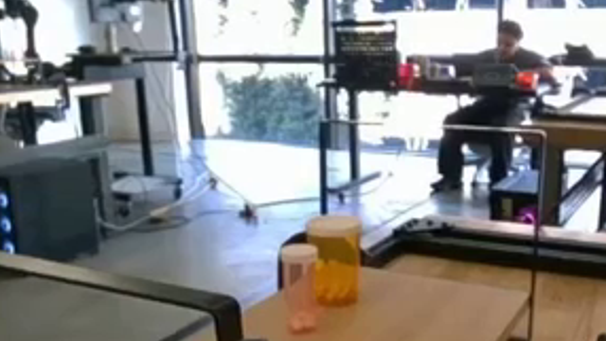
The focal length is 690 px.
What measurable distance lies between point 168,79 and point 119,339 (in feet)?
7.23

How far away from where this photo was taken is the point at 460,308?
20.70 inches

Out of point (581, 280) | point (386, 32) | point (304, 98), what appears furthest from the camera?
point (304, 98)

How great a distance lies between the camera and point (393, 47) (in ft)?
12.74

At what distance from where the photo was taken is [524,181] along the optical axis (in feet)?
9.32

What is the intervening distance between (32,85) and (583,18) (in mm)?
2830

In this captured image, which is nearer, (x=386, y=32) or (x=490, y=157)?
(x=490, y=157)

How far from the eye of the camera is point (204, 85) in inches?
184.04

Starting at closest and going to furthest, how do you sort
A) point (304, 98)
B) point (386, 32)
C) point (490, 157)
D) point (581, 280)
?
point (581, 280), point (490, 157), point (386, 32), point (304, 98)

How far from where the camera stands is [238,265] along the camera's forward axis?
308.4cm

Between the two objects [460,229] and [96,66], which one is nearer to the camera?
[460,229]

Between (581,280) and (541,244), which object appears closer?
(581,280)

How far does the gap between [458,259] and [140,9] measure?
337.8cm

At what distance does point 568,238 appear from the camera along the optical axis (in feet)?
2.60

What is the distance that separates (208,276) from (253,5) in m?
2.15

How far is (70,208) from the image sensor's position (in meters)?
3.53

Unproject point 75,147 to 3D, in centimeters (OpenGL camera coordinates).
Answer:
(-114.9, 10.7, -364.5)

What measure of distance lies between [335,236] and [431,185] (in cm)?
318.1

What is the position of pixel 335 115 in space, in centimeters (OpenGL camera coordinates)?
(20.4, 32.0, -416.0)

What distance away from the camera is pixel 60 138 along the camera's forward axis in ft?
12.03

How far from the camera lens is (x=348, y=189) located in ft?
12.55

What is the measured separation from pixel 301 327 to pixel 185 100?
4.29m

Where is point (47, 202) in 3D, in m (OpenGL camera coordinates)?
(-1.232, -0.164, -3.461)
